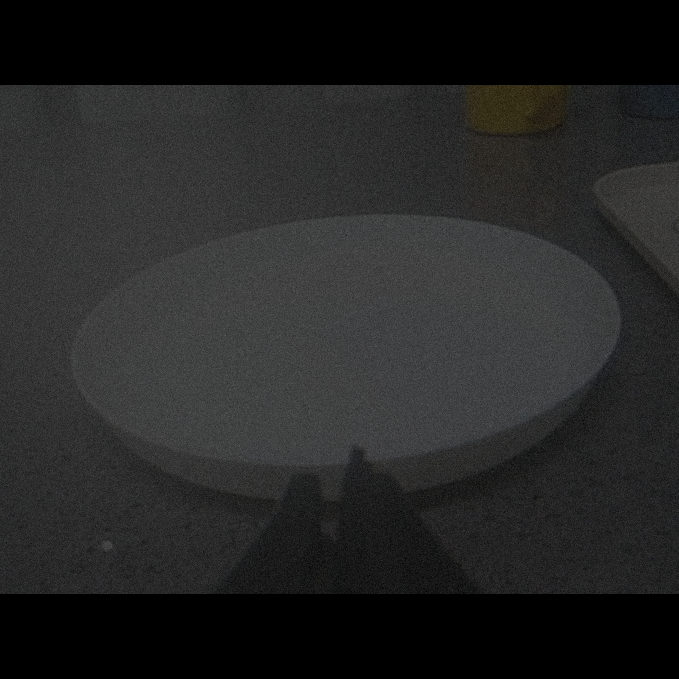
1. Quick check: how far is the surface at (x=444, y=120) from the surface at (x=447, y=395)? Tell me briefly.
39.1 cm
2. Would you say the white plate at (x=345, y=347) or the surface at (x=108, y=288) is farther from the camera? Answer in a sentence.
The surface at (x=108, y=288) is more distant.
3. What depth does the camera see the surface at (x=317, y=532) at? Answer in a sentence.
The depth is 10.6 cm.
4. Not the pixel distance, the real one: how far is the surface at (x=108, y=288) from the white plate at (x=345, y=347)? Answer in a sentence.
I'd say 13.6 cm.
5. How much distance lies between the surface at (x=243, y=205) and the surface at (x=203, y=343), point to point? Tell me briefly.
About 17.8 cm.
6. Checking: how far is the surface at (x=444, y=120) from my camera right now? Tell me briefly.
About 62.0 cm.
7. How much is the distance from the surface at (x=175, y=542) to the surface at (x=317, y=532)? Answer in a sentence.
I get 12.9 cm.
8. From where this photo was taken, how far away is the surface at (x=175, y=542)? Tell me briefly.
Around 22.6 cm.
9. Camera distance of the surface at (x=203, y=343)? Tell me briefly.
32.5 cm, roughly.
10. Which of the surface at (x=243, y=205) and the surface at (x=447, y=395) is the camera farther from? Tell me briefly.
Looks like the surface at (x=243, y=205).
